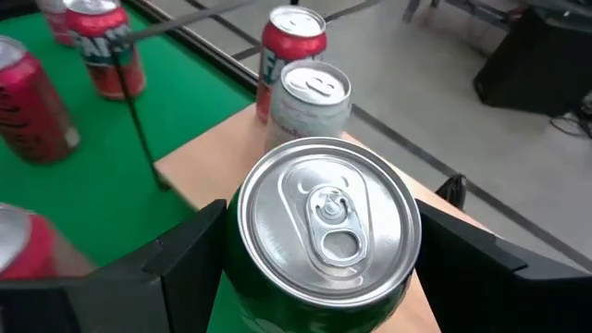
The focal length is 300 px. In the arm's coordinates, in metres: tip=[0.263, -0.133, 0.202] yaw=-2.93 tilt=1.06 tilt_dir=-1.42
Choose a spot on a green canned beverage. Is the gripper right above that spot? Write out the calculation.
Green canned beverage: at (323, 222)
Going straight down, the gripper lands at: (323, 214)
Error right in the picture ~ -0.004 m
Error up in the picture ~ -0.014 m
Picture right, in the arm's axes = (cos(yaw), sin(yaw)) = (cos(-2.93), sin(-2.93)) = (-0.978, -0.210)
Picture up, in the arm's axes = (-sin(yaw), cos(yaw)) = (0.210, -0.978)
Move = error right * picture right + error up * picture up = -0.004 * (-0.978, -0.210) + (-0.014) * (0.210, -0.978) = (0.001, 0.015) m
Goal = tip + move = (0.263, -0.133) + (0.001, 0.015) = (0.264, -0.118) m
Distance to move = sqrt(0.001**2 + 0.015**2) = 0.015 m
Lined up (within 0.02 m)? 0.015 < 0.02, so yes
